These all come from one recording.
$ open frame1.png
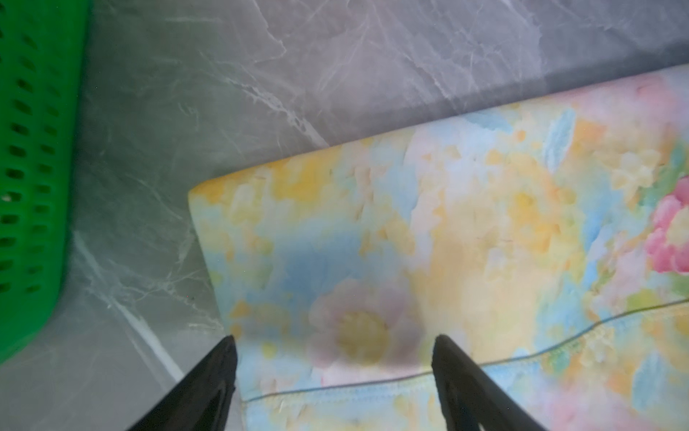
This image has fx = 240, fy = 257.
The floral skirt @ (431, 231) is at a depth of 11.5 cm.
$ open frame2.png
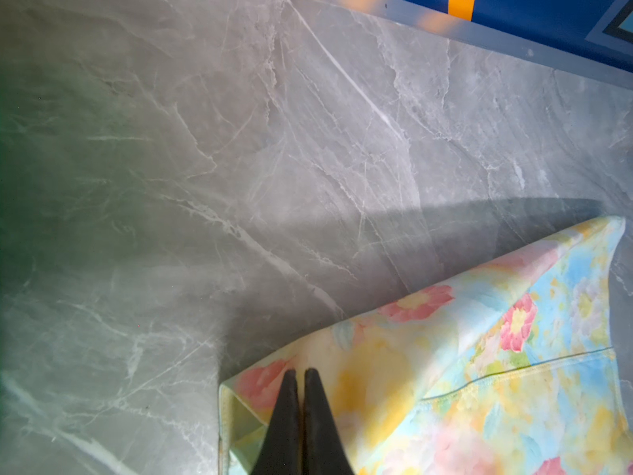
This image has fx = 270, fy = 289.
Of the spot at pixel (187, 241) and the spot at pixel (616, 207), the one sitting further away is the spot at pixel (616, 207).
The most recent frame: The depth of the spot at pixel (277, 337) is 15.8 cm.
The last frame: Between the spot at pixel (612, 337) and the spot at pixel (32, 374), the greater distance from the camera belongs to the spot at pixel (612, 337).
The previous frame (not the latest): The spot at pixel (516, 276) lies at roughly 11.5 cm from the camera.
